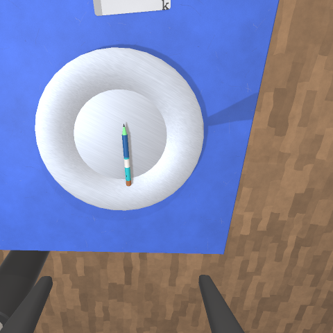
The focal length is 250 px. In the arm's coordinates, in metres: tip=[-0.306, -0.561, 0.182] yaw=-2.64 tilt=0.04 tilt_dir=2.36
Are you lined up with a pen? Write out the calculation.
Pen: pixel (126, 157)
Spot straight below the gripper: (133, 143)
Error right in the picture ≈ -0.009 m
Error up in the picture ≈ -0.016 m
Picture right, in the arm's axes = (cos(yaw), sin(yaw)) = (cos(-2.64), sin(-2.64)) = (-0.877, -0.481)
Picture up, in the arm's axes = (-sin(yaw), cos(yaw)) = (0.481, -0.877)
Move = error right · picture right + error up · picture up = -0.009 · (-0.877, -0.481) + (-0.016) · (0.481, -0.877) = (0.000, 0.018) m
Goal = tip + move = (-0.306, -0.561) + (0.000, 0.018) = (-0.306, -0.543) m
Length of the move = √(0.000² + 0.018²) = 0.018 m
Lined up (within 0.02 m)? 0.018 < 0.02, so yes
